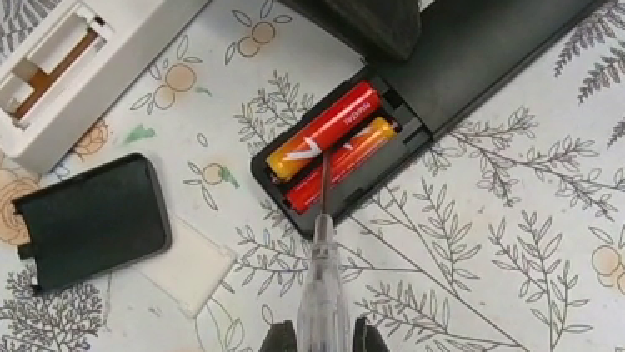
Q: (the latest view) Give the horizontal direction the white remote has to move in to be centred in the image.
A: Right
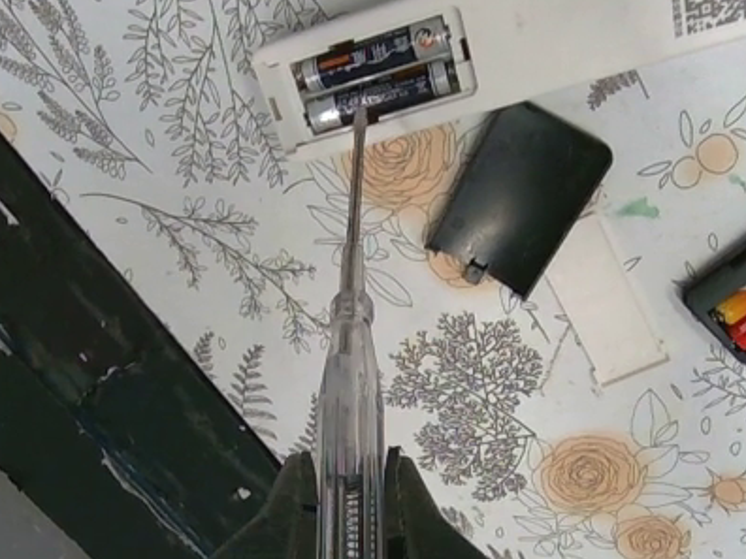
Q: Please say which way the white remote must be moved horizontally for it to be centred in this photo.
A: Left
